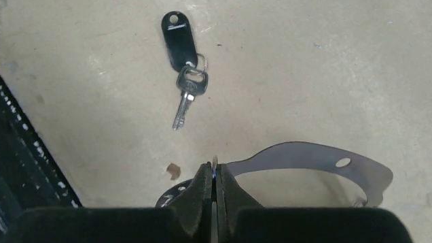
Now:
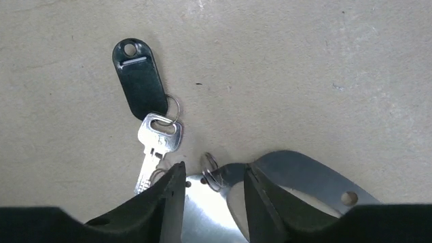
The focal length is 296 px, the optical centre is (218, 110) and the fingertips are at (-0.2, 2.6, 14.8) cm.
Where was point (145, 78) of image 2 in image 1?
[183, 40]
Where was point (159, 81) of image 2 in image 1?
[192, 43]
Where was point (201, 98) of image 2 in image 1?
[221, 55]
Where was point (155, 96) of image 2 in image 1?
[189, 53]
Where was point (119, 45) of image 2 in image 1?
[166, 15]
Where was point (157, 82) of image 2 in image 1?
[190, 44]
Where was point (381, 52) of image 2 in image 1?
[346, 21]
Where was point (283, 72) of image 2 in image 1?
[279, 36]
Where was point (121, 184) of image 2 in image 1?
[162, 121]
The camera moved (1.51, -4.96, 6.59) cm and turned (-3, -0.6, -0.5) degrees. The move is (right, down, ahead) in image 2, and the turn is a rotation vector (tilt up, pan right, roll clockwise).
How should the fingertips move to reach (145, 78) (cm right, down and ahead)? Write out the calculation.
In image 1: (183, 40)
Lens distortion: small
Without the rotation = (183, 40) rotated by (3, 0.6, 0.5) degrees = (186, 23)
Shift in y = 23 - 78 = -55 px
Pixels from centre = 23 - 110 = -87 px
Depth = (focal length · move down - pixels from centre · move ahead) / shift = (296 · (-4.96) - (-87) · 6.59) / (-55) = (-1468.16 - (-573.33)) / (-55) = -894.83 / (-55) = 16.3 cm
Right of the camera = (x - centre x) · depth / focal length = (145 - 218) · 16.3 / 296 = -4.0 cm
Down from the camera = (y - centre y) · depth / focal length = (78 - 110) · 16.3 / 296 = -1.8 cm
Offset = (right, down, depth) - fingertips = (-4.0, -1.8, 16.3) - (-0.2, 2.6, 14.8) = (-3.8, -4.4, 1.5) cm
Between the fingers? no
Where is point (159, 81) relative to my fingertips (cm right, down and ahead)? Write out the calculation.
In image 1: (192, 43)
Lens distortion: small
Without the rotation = (192, 43) rotated by (3, 0.6, 0.5) degrees = (195, 26)
Shift in y = 26 - 81 = -55 px
Pixels from centre = 26 - 110 = -84 px
Depth = (focal length · move down - pixels from centre · move ahead) / shift = (296 · (-4.96) - (-84) · 6.59) / (-55) = (-1468.16 - (-553.56)) / (-55) = -914.6 / (-55) = 16.6 cm
Right of the camera = (x - centre x) · depth / focal length = (159 - 218) · 16.6 / 296 = -3.3 cm
Down from the camera = (y - centre y) · depth / focal length = (81 - 110) · 16.6 / 296 = -1.6 cm
Offset = (right, down, depth) - fingertips = (-3.3, -1.6, 16.6) - (-0.2, 2.6, 14.8) = (-3.1, -4.2, 1.8) cm
Between the fingers? no
